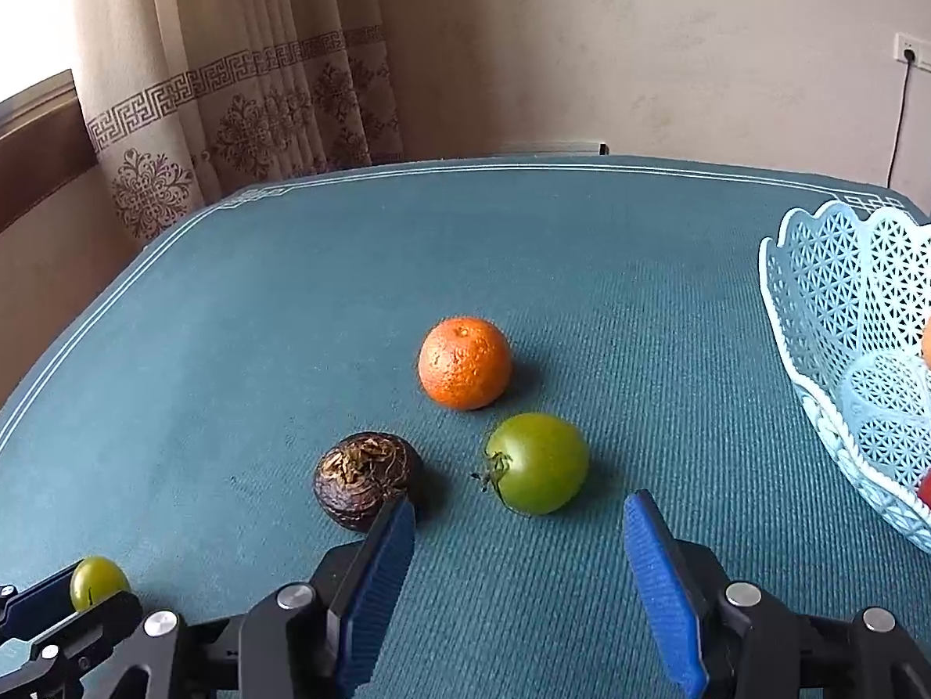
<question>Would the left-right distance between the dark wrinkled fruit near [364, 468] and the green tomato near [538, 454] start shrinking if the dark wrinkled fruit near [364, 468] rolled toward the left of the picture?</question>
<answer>no</answer>
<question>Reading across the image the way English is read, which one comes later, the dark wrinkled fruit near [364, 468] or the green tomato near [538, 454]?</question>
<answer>the green tomato</answer>
